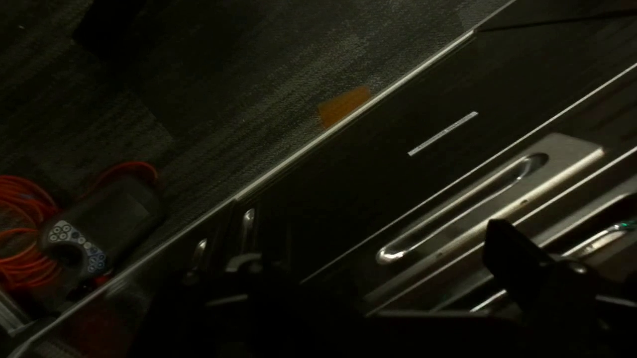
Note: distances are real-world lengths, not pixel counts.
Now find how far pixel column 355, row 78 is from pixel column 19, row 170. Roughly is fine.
85 cm
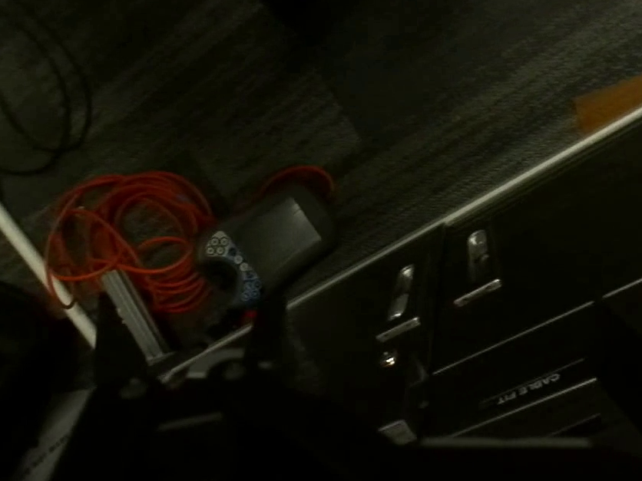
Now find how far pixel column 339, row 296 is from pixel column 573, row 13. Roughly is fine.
58 cm
